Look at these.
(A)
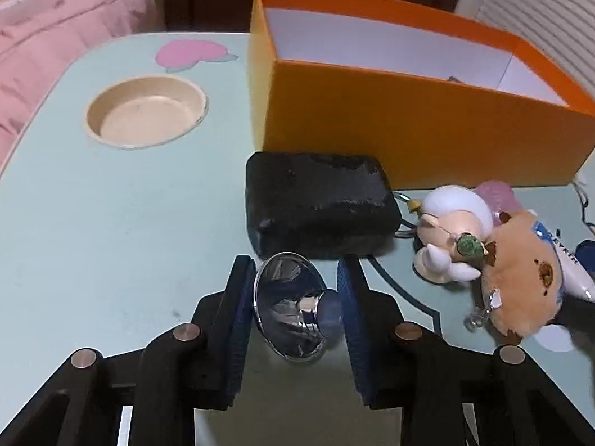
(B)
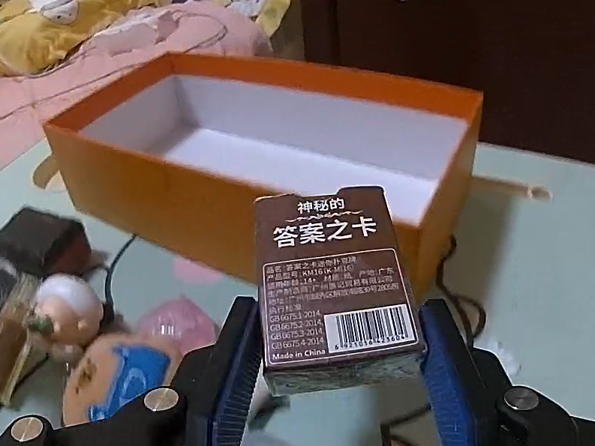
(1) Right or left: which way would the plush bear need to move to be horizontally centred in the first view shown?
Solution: left
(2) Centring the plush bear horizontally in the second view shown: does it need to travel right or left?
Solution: right
